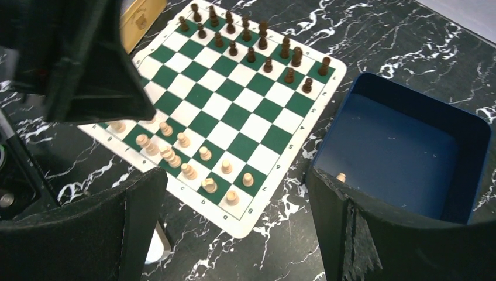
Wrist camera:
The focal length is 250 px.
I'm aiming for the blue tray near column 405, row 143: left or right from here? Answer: Right.
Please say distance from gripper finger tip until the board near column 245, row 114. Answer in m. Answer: 0.263 m.
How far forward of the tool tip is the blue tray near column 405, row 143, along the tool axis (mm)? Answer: 156 mm.
